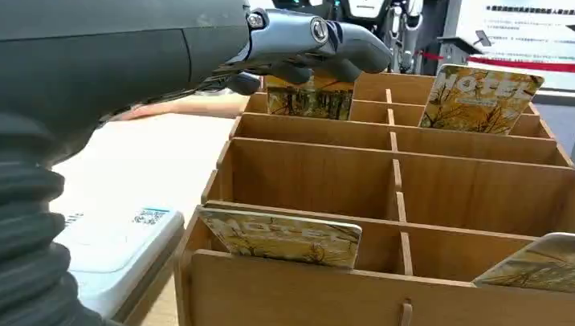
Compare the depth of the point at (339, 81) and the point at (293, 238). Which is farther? the point at (339, 81)
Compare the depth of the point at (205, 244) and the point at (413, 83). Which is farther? the point at (413, 83)
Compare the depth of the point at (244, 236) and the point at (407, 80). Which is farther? the point at (407, 80)
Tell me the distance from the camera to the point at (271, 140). 204 mm
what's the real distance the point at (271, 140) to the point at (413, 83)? 103 mm
